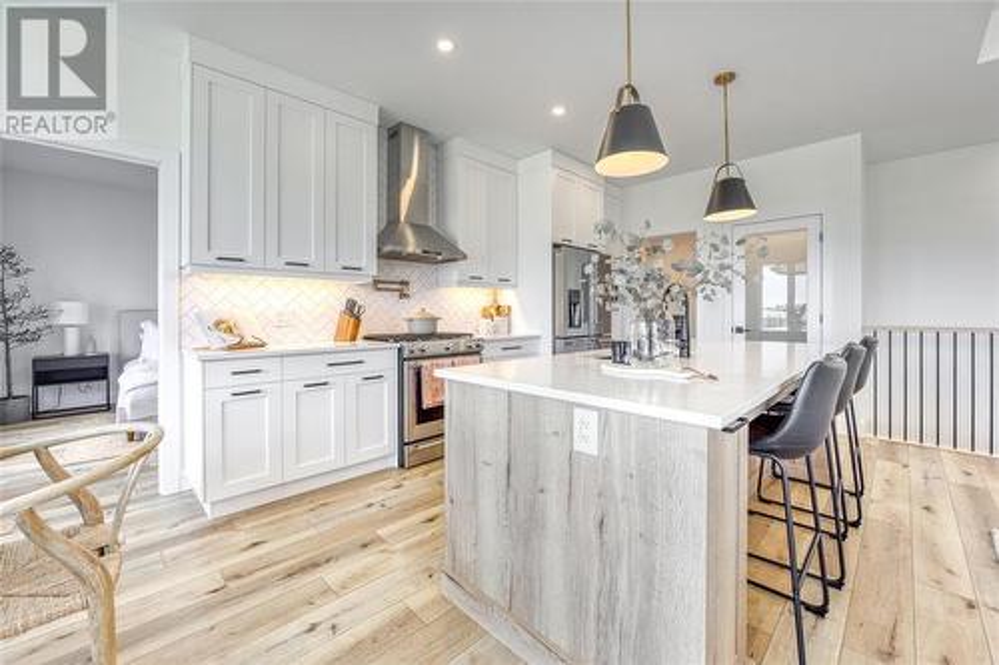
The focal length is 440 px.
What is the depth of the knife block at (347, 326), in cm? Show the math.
Edge pixels: (348, 313), (341, 342)
Actual size ≈ 22.6 cm
Size in the image = sqrt((348 - 341)^2 + (342 - 313)^2) = 30 px
Depth = focal length * actual size / size in the image = 440 * 22.6 / 30 = 331.5 cm
